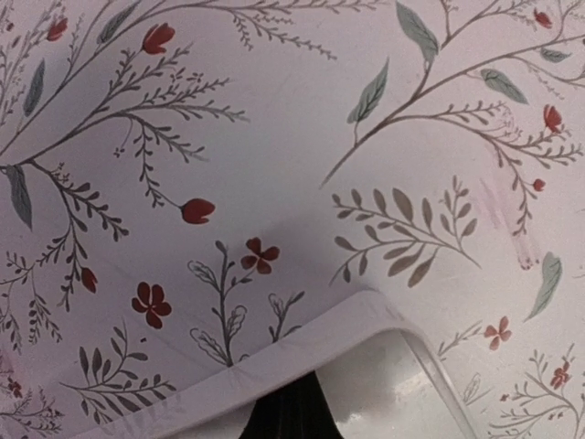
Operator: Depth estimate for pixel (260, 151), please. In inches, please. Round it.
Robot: approximately 4 in
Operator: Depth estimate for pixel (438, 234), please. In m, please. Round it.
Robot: approximately 0.10 m
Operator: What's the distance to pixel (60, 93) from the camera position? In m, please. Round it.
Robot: approximately 0.11 m
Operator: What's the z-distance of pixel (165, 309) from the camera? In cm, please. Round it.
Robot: approximately 10 cm
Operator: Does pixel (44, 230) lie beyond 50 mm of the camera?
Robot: yes
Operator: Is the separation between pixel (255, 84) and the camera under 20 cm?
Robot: yes
